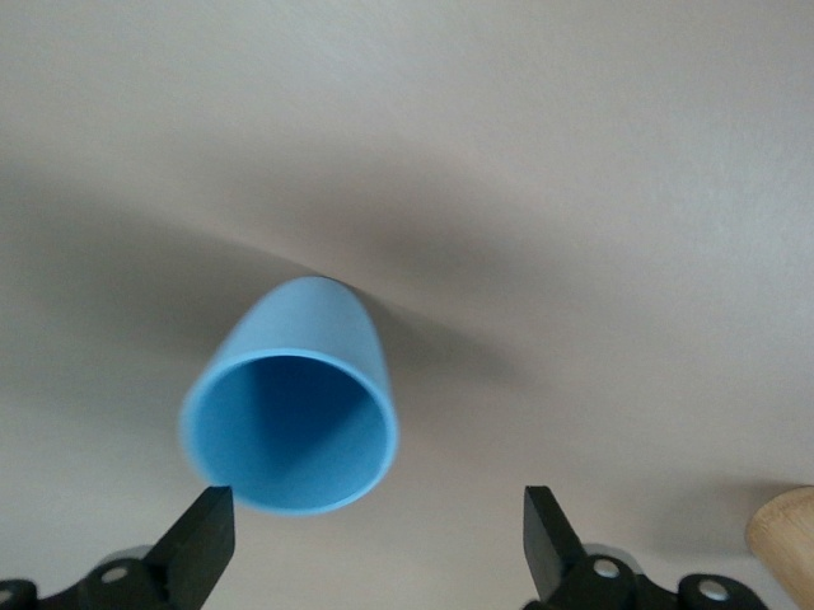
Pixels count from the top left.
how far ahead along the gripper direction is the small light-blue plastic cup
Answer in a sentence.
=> Projected onto the approach axis, the distance from the fingertips to the small light-blue plastic cup comes to 5.7cm.
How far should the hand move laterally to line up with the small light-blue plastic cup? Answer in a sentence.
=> The left-right offset of the small light-blue plastic cup with respect to the end effector is 3.0cm left.
